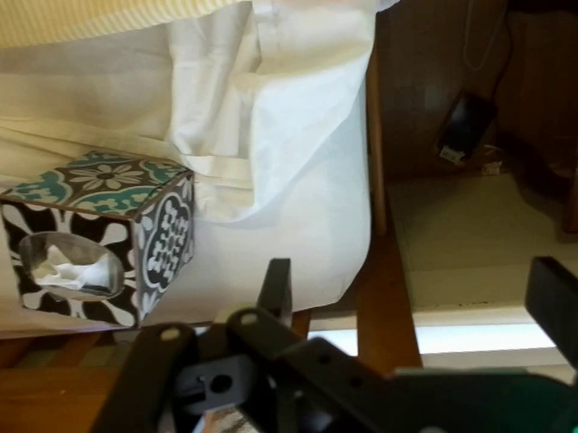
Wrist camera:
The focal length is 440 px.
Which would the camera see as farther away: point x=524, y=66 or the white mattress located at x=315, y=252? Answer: point x=524, y=66
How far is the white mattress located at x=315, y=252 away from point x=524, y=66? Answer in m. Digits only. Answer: 0.940
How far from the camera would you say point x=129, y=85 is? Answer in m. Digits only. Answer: 0.457
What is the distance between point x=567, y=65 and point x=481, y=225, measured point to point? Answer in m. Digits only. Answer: 0.512
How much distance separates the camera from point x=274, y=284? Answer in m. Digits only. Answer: 0.135
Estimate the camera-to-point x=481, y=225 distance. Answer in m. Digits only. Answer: 0.981
